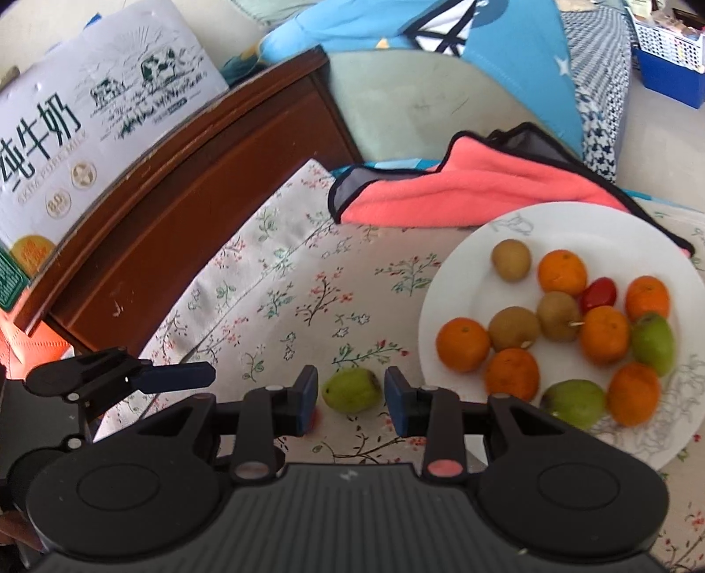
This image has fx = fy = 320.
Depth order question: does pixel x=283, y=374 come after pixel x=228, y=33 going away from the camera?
No
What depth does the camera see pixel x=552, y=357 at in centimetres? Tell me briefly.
15.8 centimetres from the camera.
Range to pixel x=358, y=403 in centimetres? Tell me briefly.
Approximately 18.7 centimetres.
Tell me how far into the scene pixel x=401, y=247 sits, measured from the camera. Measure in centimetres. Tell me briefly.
It's roughly 28.4 centimetres from the lens.
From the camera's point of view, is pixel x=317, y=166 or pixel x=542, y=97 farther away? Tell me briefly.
Pixel x=317, y=166.
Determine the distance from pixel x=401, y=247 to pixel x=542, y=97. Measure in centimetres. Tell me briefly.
I get 19.9 centimetres.
